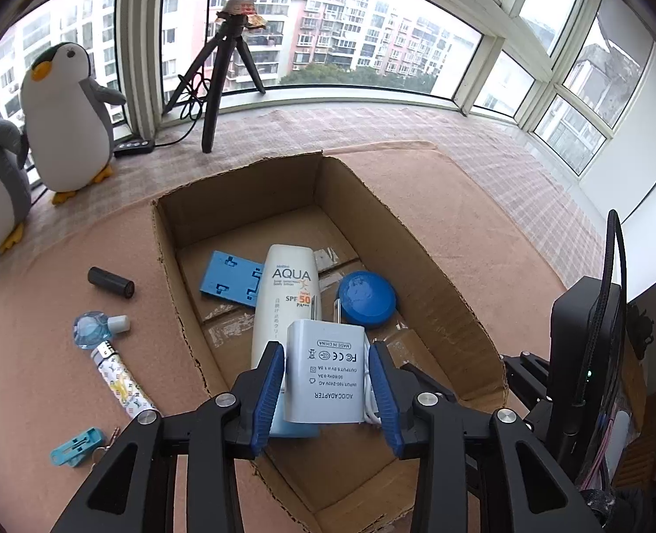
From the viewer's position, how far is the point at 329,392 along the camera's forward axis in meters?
0.099

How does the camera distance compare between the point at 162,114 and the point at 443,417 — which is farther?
the point at 162,114

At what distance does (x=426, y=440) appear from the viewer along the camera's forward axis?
0.061 meters

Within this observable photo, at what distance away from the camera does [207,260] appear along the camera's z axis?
0.216 meters

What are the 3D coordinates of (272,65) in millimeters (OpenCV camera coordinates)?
(-101, -372, 390)

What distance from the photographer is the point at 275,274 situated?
0.190m

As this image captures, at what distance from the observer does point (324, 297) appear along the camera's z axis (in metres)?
0.221

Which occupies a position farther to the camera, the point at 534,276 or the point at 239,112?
the point at 239,112

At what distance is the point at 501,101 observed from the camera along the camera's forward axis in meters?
0.860

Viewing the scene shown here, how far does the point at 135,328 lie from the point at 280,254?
0.135 metres

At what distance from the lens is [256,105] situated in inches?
15.81

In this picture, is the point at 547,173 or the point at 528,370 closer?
the point at 528,370

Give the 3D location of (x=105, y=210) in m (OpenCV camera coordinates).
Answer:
(-0.256, -0.069, 0.229)

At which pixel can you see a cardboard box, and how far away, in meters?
(446,294), 0.186 meters

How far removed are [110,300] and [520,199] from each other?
68.3 cm

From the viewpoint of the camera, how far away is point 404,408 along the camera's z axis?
7.2cm

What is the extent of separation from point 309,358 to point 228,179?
16.4cm

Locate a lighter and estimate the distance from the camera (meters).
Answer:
(121,382), 0.139 meters

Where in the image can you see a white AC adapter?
(326, 373)

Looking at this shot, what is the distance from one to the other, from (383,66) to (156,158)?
1.746 ft
